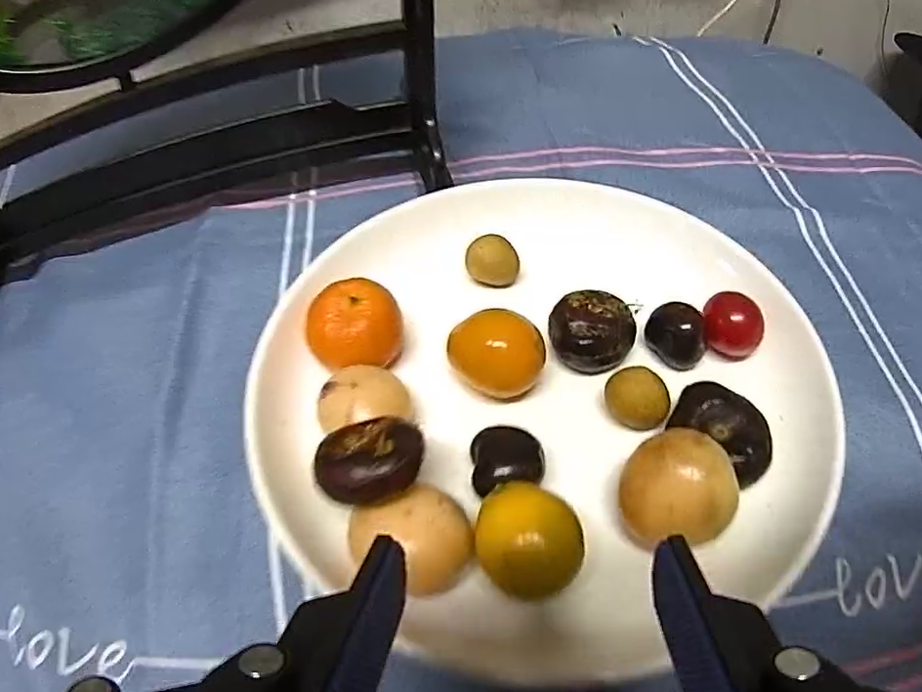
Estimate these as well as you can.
Do you know how wide the yellow-green fruit near [528, 542] is?
(a) 0.041 meters (b) 0.029 meters (c) 0.020 meters
(a) 0.041 meters
Estimate how far from the lens the yellow-green fruit near [528, 542] is.
(a) 0.195 meters (b) 0.094 meters (c) 0.136 meters (d) 0.066 meters
(a) 0.195 meters
How far is the plate from where the picture was taken?
(a) 0.538 meters (b) 0.927 meters (c) 0.182 meters (d) 0.313 meters
(d) 0.313 meters
